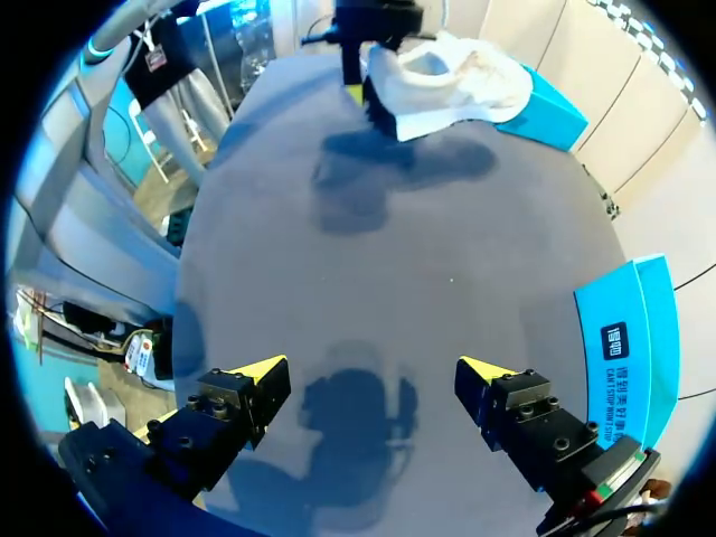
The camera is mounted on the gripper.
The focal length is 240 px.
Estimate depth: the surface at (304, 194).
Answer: 32.8 centimetres
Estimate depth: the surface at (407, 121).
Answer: 23.2 centimetres
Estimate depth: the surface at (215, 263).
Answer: 28.2 centimetres
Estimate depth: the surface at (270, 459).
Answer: 20.1 centimetres
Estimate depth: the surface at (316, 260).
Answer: 29.3 centimetres
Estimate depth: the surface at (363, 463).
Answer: 21.0 centimetres
